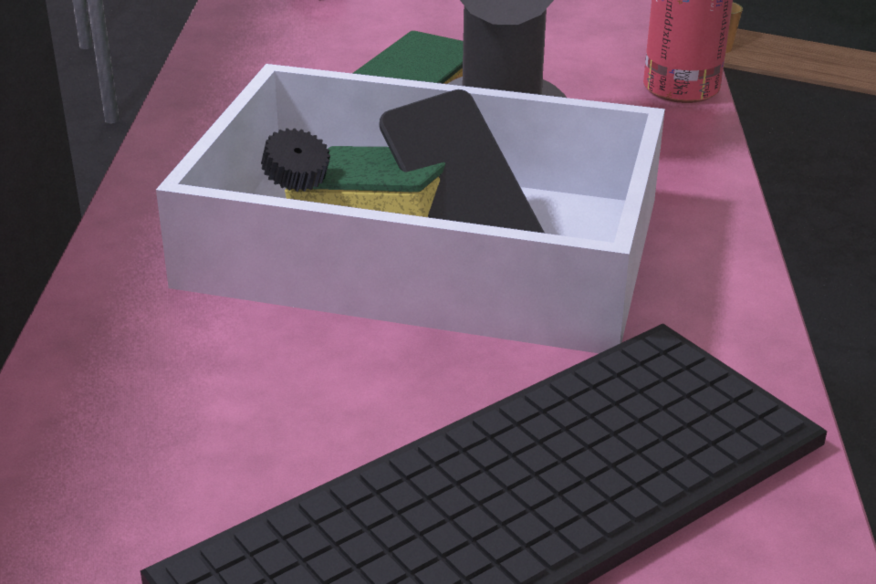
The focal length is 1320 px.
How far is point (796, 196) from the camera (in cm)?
235.2
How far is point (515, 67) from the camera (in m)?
1.00
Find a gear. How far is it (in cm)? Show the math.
Location: (295, 160)
Edges: (264, 152), (326, 167)
Size in pixels = √((326 − 264)² + (167 − 152)²) = 64 px
Real size ≈ 4.3 cm
Depth = focal length × real size / size in pixels = 1320 × 4.3 / 64 = 88.7 cm
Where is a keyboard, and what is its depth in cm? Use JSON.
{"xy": [527, 482], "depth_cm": 69.5}
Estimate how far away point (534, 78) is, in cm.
101.2
